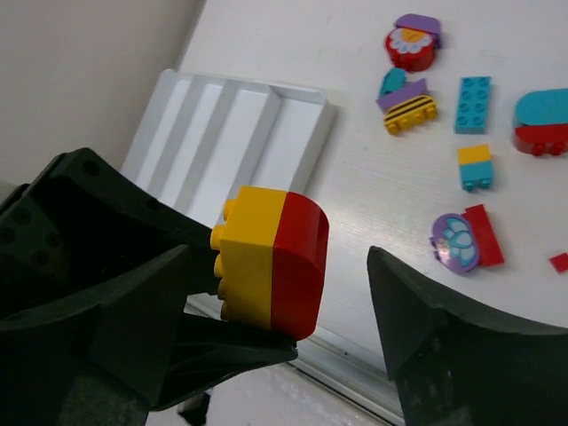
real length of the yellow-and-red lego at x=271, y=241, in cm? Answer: Somewhere around 5.9 cm.
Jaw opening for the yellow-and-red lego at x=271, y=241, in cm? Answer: I'd estimate 3.9 cm.
